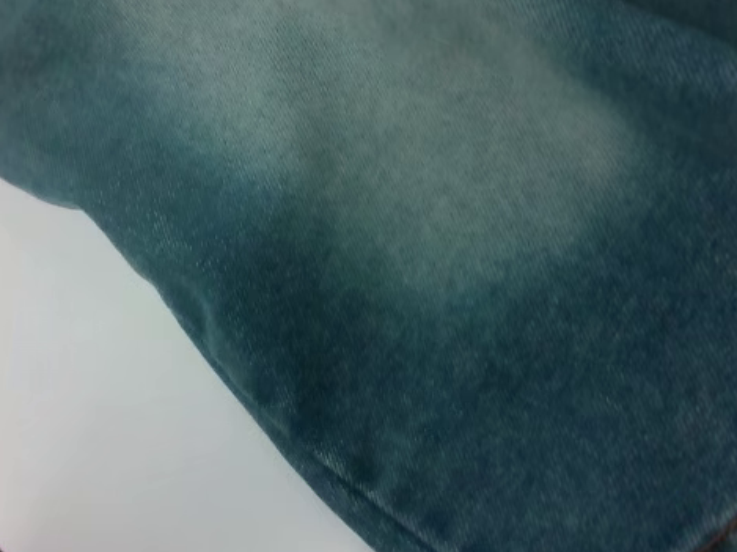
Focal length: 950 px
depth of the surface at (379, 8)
9.9 inches.
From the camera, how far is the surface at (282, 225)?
10.1 inches.
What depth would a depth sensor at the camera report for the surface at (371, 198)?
9.9 inches.
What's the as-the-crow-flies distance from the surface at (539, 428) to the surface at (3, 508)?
7.2 inches.
